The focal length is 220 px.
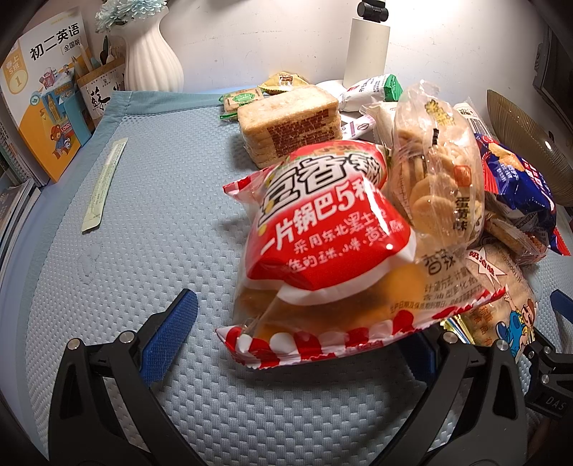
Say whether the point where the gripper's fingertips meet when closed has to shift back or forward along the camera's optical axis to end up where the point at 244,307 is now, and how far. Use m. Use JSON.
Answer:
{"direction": "back", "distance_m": 0.061}

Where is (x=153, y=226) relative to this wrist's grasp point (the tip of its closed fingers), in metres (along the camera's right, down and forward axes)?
(-0.093, -0.037, 0.005)

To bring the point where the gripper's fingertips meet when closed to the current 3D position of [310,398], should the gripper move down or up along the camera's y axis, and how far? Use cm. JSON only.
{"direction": "down", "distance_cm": 4.3}

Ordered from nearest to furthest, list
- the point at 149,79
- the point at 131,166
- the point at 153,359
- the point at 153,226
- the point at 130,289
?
the point at 153,359 → the point at 130,289 → the point at 153,226 → the point at 131,166 → the point at 149,79

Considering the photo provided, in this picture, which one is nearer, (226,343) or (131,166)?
(226,343)

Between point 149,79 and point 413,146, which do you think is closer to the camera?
point 413,146

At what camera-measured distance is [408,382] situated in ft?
0.26

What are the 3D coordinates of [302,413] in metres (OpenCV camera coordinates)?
(0.008, 0.084, 0.075)

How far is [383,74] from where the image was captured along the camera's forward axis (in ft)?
0.66

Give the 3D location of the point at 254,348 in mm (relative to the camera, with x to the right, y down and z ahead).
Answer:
(-10, 37, 62)

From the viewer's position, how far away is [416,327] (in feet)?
0.17

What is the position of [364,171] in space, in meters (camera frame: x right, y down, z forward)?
(0.024, -0.018, 0.063)

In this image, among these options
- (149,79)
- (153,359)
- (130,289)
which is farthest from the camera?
(149,79)

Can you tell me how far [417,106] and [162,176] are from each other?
0.19 meters

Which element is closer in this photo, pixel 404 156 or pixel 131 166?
pixel 404 156

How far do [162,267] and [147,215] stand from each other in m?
0.05

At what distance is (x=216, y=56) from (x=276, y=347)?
377 millimetres

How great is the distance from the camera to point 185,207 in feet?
0.47

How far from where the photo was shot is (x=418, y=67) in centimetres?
23.7

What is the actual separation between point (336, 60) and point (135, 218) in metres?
0.34

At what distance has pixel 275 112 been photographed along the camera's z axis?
0.470 ft

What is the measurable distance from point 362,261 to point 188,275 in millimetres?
101

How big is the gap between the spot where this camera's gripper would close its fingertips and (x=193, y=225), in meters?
0.07

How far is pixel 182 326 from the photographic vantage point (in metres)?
0.09

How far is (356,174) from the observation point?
61mm

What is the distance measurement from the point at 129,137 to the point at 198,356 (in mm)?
258

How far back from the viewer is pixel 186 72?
0.882 ft
